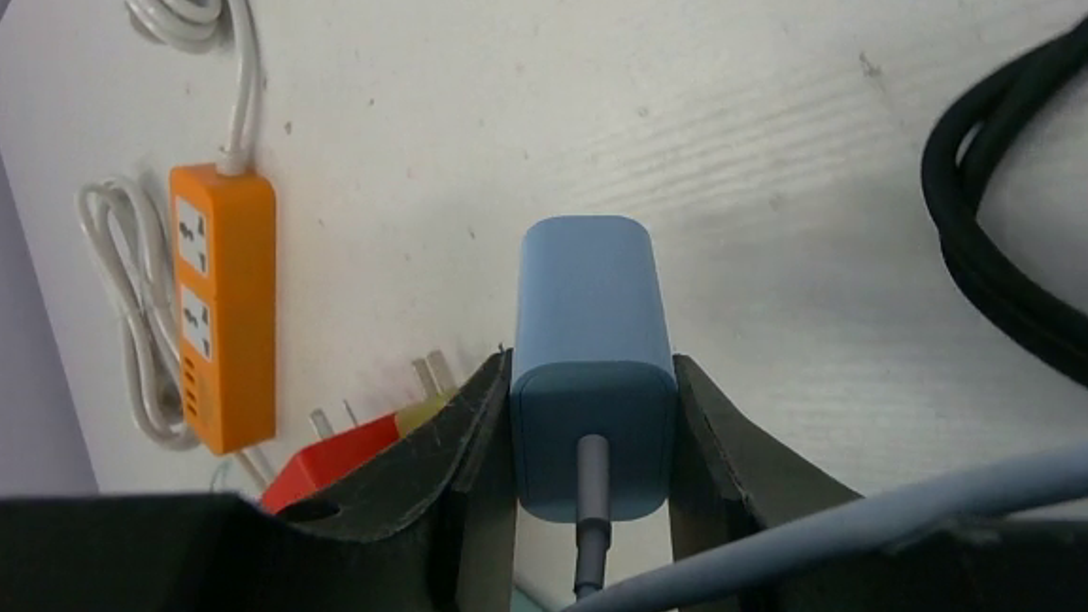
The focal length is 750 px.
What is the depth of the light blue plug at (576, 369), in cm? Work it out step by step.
Physical size ≈ 2.6 cm
Edges: (512, 369), (671, 369)
Size in pixels = 671 − 512 = 159 px
Depth = focal length × physical size / size in pixels = 750 × 2.6 / 159 = 12.3 cm
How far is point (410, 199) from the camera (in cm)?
29.1
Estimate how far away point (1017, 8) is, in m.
0.146
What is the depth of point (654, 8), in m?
0.200
